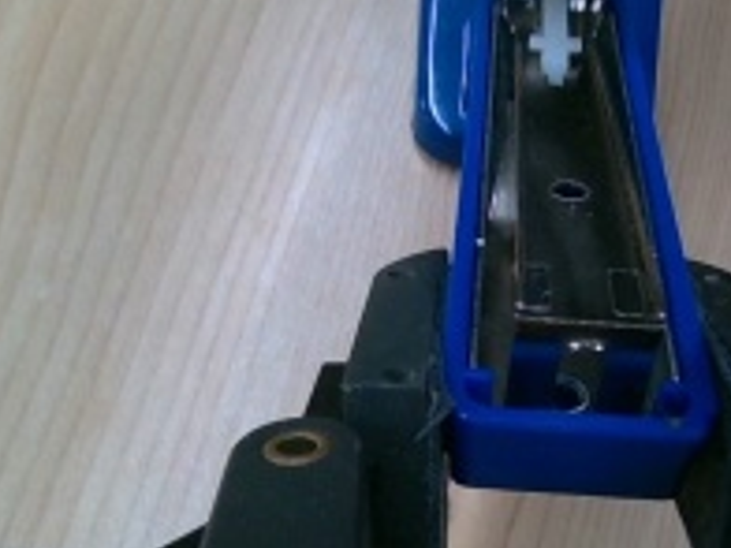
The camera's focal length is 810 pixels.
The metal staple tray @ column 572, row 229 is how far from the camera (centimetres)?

8.9 centimetres.

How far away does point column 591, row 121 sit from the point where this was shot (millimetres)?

100 millimetres.

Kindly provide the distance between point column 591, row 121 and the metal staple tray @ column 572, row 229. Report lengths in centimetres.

1.9 centimetres.

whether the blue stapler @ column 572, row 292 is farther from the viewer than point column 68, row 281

No.

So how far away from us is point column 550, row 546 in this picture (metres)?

0.142 metres.

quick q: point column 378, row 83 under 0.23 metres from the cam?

Yes.

